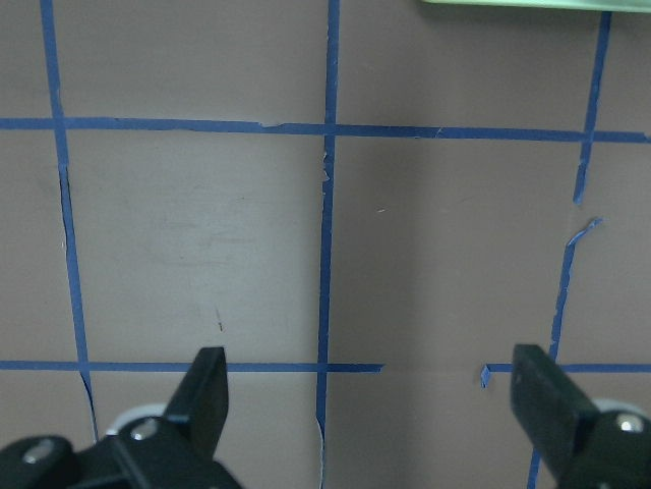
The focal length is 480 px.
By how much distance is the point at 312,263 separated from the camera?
457 millimetres

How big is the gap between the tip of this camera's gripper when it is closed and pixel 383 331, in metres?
0.326

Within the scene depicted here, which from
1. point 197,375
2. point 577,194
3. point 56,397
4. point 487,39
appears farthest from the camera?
point 56,397

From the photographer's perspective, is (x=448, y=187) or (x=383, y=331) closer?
(x=448, y=187)

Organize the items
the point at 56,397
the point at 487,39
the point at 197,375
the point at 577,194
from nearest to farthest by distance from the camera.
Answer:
the point at 197,375 → the point at 487,39 → the point at 577,194 → the point at 56,397

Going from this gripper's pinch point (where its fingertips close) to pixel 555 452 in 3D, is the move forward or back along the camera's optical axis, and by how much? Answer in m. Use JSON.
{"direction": "back", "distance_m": 0.045}

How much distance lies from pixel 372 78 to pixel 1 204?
13.93 inches

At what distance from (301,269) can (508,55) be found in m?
0.268

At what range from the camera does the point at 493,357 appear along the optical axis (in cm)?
49.2

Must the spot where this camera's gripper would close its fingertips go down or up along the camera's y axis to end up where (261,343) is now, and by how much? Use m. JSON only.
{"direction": "down", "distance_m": 0.062}

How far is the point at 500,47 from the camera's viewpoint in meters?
0.417

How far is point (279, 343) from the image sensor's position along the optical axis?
0.476 meters

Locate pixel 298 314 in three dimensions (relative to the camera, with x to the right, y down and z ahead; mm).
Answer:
(-35, 70, 469)

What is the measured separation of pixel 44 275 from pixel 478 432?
0.468m

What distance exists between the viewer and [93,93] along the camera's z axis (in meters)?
0.411

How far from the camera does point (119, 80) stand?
41.0 cm

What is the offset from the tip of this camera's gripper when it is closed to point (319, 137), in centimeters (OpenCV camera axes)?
(-2.4, -13.4, 27.0)

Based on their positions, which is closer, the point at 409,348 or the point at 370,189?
the point at 370,189

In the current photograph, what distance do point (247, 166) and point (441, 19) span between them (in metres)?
0.212

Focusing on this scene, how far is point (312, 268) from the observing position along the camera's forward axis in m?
0.458

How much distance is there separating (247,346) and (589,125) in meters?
0.386

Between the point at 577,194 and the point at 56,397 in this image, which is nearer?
the point at 577,194

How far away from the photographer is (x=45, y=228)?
1.437 feet

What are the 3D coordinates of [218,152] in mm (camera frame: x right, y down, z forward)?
(-104, -81, 428)

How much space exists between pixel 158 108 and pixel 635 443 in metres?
0.418

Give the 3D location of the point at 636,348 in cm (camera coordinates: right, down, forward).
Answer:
(31.7, 11.1, 49.7)

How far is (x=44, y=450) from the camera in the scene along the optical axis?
92 mm
